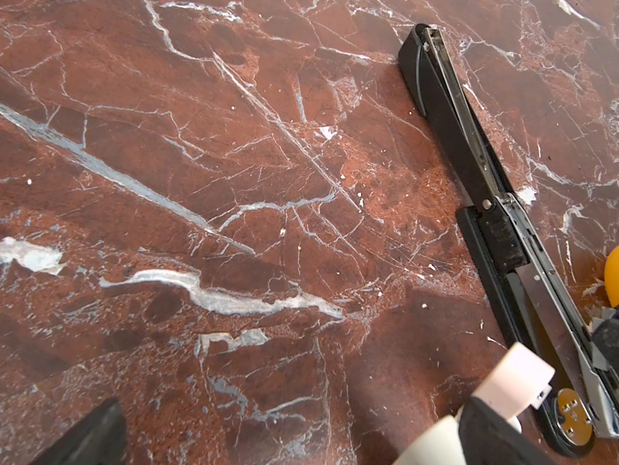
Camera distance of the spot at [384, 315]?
8.1 inches.
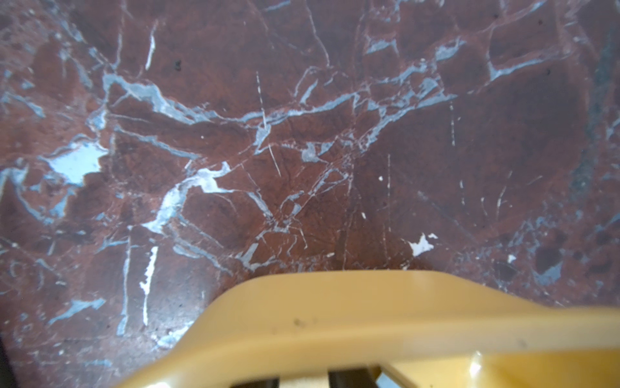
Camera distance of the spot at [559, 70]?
4.6 inches.
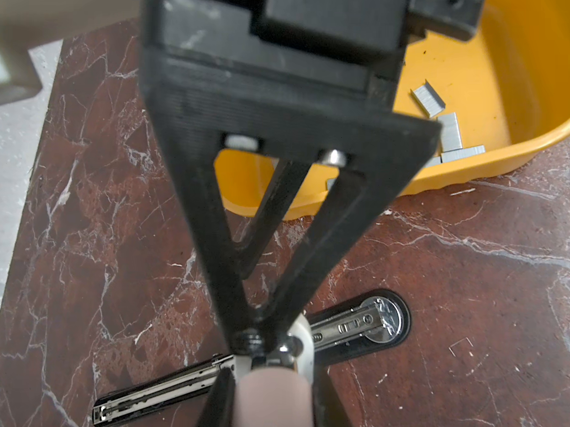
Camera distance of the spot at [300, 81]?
2.4 inches.
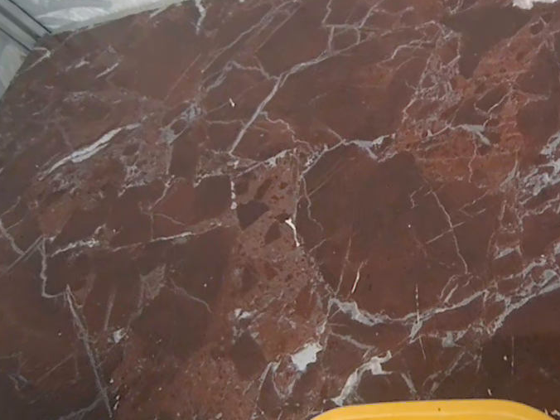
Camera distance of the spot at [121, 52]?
28.1 inches.
